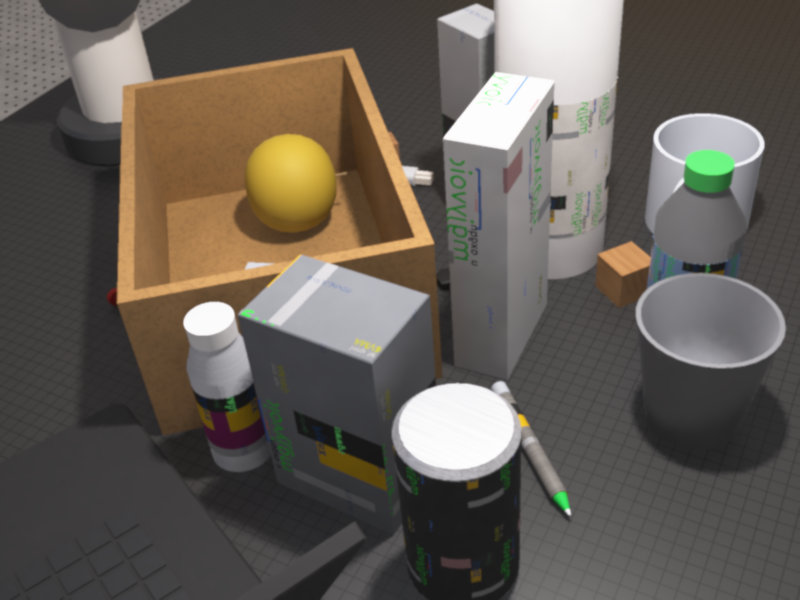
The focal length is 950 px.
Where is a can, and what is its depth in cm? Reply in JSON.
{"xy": [459, 491], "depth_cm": 46.5}
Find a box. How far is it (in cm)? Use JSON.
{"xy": [499, 220], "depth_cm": 58.7}
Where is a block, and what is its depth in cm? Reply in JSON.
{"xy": [623, 273], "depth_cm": 70.7}
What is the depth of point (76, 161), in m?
0.955
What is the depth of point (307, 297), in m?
0.530
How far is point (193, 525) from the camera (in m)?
0.582
